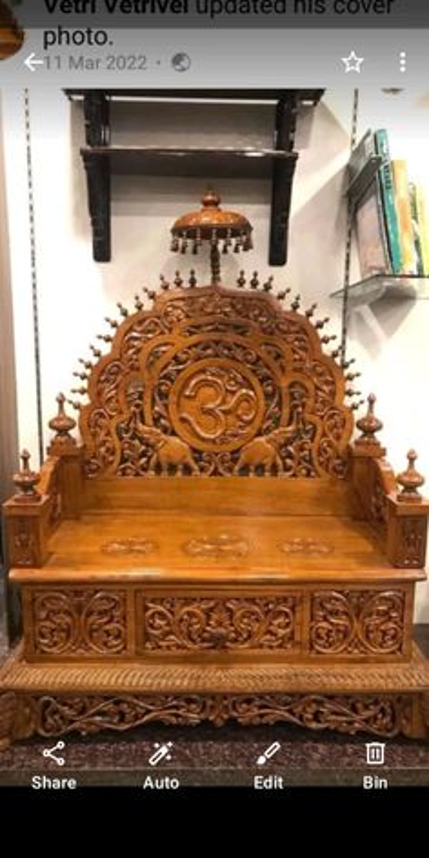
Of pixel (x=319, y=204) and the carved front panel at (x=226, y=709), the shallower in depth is the carved front panel at (x=226, y=709).
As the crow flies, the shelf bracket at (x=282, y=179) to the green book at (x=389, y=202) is 0.26 m.
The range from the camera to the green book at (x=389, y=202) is 1.71 m.
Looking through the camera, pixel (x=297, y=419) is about 1.86 m away.
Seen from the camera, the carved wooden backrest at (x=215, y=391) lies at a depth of 1.85 m.
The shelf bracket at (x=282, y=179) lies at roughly 1.82 m from the camera.
